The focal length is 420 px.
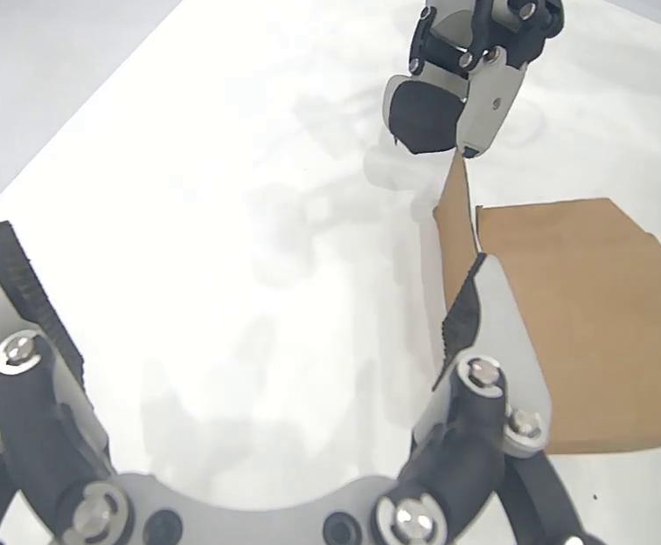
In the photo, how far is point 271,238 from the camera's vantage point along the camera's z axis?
0.277 m

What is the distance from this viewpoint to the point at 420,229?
30.7 cm

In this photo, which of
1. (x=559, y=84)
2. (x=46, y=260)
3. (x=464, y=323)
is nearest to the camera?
(x=464, y=323)

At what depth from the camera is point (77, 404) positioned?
0.237 feet

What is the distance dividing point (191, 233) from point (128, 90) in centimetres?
14.8

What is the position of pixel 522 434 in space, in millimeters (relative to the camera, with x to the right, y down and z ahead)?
(36, 30, 87)

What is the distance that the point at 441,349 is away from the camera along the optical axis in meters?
0.270

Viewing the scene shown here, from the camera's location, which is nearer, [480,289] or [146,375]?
[480,289]

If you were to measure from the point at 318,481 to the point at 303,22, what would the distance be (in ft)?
1.274

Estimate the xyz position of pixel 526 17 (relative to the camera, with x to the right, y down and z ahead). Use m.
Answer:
(0.095, -0.123, 0.206)

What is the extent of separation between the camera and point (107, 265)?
242 mm

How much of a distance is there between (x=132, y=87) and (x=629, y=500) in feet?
1.408

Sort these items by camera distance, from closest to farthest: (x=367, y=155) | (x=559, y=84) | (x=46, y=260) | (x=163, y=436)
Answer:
(x=163, y=436) → (x=46, y=260) → (x=367, y=155) → (x=559, y=84)

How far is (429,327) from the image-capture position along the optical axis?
275 millimetres

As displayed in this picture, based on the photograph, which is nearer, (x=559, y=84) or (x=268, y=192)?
(x=268, y=192)

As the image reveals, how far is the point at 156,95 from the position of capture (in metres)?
0.311

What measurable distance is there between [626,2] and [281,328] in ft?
7.442

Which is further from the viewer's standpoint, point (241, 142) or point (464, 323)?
point (241, 142)

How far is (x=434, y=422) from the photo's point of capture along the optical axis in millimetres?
88

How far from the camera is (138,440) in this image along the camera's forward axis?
206 mm

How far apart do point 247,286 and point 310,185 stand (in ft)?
0.306

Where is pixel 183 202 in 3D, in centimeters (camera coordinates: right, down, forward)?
(-10.0, -4.8, 27.4)

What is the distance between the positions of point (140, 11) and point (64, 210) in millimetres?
1380
